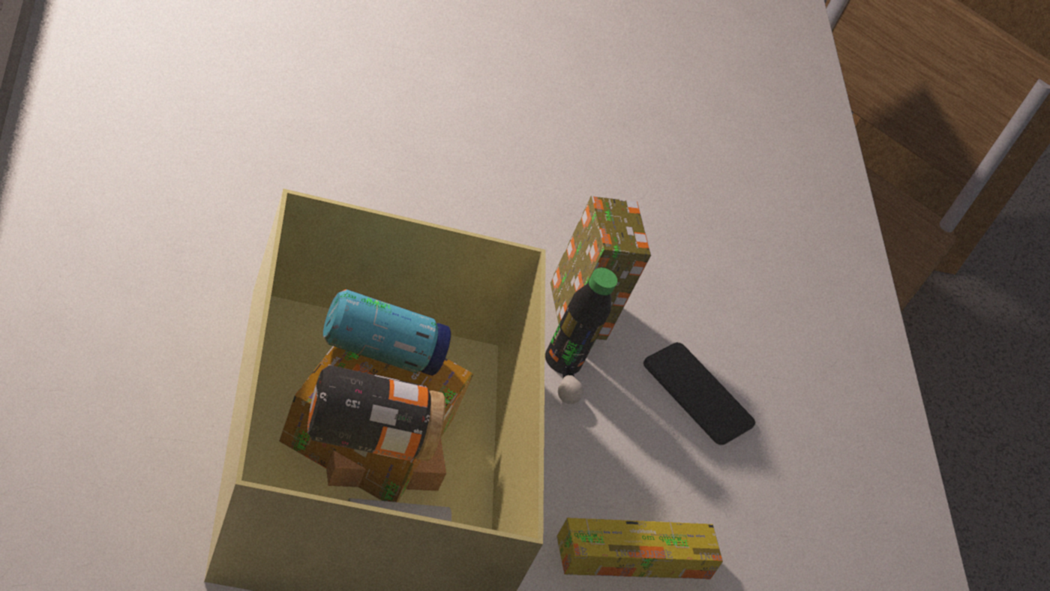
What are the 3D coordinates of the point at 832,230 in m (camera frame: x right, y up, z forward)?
(0.426, 0.090, 2.384)

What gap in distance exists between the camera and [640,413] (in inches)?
80.50

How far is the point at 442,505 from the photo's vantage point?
186.1 cm

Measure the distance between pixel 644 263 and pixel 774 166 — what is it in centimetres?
50.3

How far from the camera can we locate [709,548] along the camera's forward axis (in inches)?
74.41

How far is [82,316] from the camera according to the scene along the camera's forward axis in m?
1.886

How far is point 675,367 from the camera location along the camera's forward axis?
210.2 centimetres

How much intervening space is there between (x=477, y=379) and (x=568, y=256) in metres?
0.202

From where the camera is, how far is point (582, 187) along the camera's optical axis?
7.492 ft

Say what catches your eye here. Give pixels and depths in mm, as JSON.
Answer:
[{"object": "jar", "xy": [376, 414], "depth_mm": 1718}]

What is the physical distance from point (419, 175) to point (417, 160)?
0.090 ft

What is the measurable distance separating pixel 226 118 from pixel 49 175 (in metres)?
0.251

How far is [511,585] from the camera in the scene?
1.709 metres

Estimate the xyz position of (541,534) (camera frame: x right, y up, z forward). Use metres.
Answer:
(0.016, -0.231, 1.663)

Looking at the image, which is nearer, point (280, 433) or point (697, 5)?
point (280, 433)

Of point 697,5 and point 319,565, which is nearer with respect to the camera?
point 319,565

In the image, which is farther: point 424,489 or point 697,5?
point 697,5

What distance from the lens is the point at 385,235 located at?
75.25 inches
